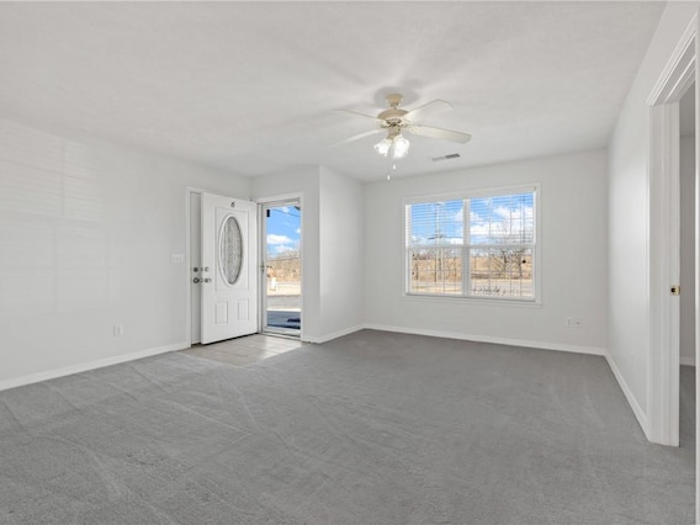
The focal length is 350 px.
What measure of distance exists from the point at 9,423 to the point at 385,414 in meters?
2.82

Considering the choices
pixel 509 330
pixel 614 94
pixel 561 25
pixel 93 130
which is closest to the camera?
pixel 561 25

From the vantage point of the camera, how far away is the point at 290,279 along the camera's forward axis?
10.4 meters

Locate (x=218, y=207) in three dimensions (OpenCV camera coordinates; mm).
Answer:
(-1970, -824, 5230)

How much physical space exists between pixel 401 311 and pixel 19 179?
506 cm

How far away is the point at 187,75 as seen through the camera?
2637 millimetres

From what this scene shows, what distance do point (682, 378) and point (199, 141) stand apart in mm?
5864

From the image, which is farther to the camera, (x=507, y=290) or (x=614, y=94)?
(x=507, y=290)

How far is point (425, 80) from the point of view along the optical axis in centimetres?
265

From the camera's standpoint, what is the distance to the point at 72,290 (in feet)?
12.4

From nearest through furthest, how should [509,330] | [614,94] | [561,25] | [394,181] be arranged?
[561,25]
[614,94]
[509,330]
[394,181]

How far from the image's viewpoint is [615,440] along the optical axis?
7.47ft

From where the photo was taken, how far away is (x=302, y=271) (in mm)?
5215

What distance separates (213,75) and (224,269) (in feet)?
10.6

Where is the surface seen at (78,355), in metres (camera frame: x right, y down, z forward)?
(-2.98, 1.02, 3.84)

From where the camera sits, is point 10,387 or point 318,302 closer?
point 10,387

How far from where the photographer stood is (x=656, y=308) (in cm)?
220

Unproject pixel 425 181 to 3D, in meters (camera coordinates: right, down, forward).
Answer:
(1.25, -1.33, 5.66)

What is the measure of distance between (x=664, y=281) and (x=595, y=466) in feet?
4.03

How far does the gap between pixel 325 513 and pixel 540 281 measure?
428cm

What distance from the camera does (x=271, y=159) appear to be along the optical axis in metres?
4.84

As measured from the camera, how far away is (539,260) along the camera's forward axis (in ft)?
15.7

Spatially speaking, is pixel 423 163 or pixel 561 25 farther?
pixel 423 163
